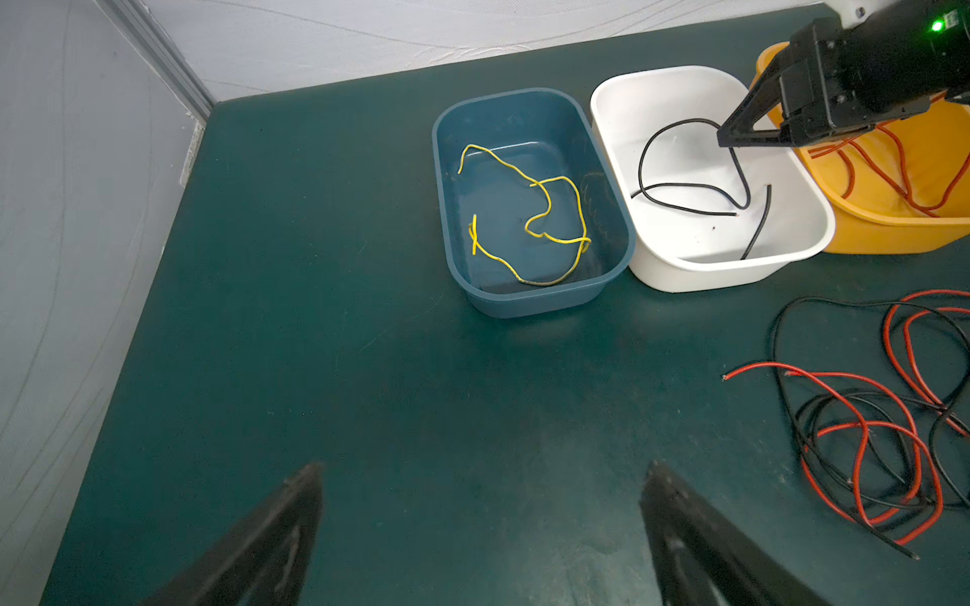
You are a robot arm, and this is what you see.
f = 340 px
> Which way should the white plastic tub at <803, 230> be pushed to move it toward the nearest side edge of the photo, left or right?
Right
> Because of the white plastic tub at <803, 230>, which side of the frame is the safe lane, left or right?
Left
